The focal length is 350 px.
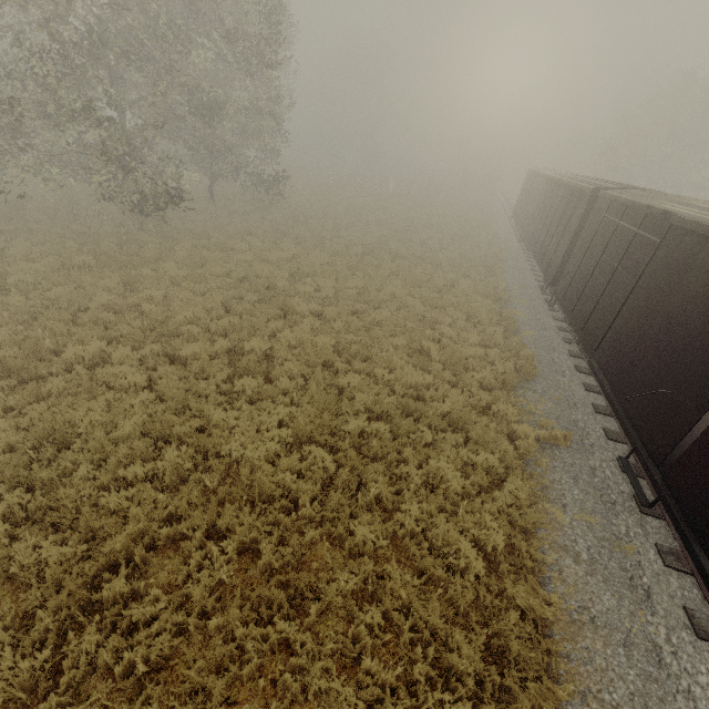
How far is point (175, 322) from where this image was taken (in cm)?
1070

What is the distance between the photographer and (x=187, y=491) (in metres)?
6.01

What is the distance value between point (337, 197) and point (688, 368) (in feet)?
105

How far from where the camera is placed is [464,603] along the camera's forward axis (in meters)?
5.32

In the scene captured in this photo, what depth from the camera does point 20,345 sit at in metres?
8.45

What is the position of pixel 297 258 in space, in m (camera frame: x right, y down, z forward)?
(-2.79, -4.69, 17.34)

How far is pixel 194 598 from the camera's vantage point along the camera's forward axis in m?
4.76

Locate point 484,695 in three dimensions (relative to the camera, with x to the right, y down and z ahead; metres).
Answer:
(1.65, 4.32, 4.50)

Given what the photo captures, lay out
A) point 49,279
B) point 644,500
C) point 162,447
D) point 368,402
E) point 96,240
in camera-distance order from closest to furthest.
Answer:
point 644,500, point 162,447, point 368,402, point 49,279, point 96,240

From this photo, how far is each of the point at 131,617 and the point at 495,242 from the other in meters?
28.4

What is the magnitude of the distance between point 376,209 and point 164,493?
28.5m

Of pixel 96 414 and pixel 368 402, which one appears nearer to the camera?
pixel 96 414

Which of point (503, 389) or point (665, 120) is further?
point (665, 120)

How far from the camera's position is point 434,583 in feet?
18.8

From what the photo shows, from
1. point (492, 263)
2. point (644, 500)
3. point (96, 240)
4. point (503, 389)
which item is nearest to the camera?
point (644, 500)

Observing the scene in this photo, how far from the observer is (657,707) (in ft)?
14.4

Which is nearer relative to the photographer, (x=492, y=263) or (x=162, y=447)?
(x=162, y=447)

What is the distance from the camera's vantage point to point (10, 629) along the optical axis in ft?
13.7

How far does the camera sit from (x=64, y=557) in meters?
4.62

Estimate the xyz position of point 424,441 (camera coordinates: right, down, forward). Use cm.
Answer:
(158, 195, 796)

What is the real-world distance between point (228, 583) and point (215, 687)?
3.81 ft

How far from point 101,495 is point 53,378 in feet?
12.1

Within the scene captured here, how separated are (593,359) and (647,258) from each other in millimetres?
2571
